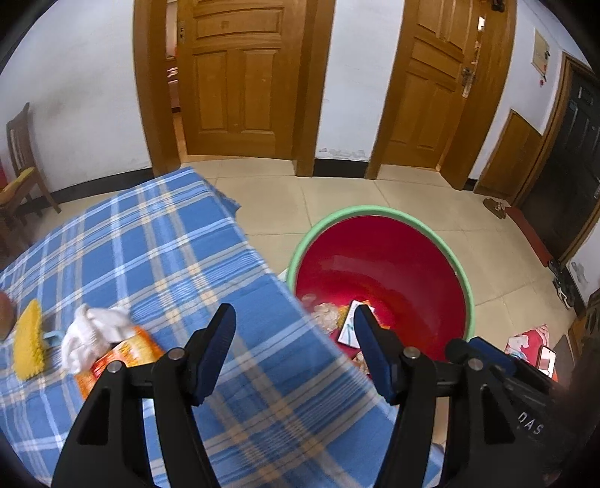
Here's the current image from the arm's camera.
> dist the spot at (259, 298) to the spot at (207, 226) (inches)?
4.5
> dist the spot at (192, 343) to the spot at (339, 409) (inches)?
5.0
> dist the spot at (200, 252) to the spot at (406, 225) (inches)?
10.7
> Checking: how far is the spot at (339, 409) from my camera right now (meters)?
0.140
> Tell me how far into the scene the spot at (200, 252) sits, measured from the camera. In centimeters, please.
23.0
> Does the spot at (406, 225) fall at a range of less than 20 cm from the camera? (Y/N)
N.
